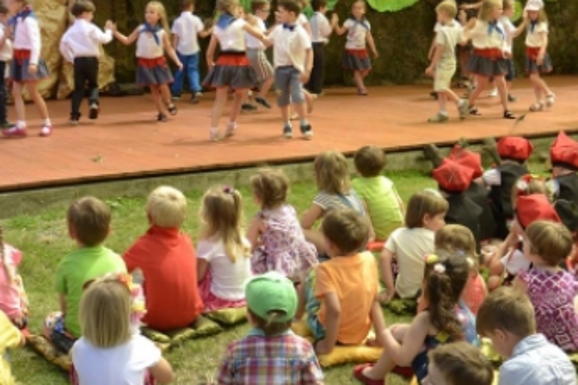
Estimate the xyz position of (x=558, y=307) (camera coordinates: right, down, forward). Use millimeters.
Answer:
(1323, 564, 4994)

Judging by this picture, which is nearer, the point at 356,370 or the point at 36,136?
the point at 356,370

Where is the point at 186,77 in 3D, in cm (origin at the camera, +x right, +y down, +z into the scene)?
(-136, -152, 1373)

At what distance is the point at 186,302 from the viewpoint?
540 cm

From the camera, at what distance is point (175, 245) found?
5.37 metres

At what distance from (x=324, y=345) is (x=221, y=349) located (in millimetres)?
560

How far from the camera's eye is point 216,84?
10.5 m

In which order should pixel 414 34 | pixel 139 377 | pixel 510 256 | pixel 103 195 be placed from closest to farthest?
pixel 139 377
pixel 510 256
pixel 103 195
pixel 414 34

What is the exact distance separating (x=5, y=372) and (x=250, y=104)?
352 inches

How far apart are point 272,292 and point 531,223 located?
1.80 meters

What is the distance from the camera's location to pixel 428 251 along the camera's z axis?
5752 mm

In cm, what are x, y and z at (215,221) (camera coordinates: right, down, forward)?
(-41, 16, 563)

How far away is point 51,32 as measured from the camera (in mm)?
13356

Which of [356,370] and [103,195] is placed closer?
[356,370]

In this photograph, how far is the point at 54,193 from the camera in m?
8.06

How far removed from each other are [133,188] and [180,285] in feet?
10.8

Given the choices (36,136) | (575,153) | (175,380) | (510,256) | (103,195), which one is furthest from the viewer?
(36,136)

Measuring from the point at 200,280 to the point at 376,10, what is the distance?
437 inches

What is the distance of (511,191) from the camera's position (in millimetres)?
6901

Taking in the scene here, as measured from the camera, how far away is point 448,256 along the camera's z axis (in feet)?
15.0

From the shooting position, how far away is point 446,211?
19.9 feet

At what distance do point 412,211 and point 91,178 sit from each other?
353 cm

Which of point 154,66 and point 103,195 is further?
point 154,66
